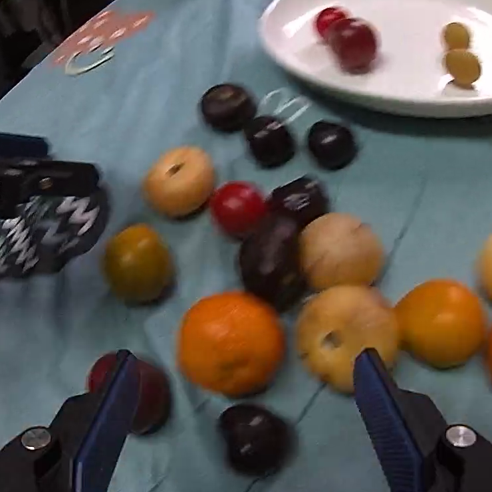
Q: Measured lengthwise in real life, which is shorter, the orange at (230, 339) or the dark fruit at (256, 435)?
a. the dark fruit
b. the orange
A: a
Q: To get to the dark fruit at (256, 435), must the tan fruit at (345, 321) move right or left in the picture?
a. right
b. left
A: b
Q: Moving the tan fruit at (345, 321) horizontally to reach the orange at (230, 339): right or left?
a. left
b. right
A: a
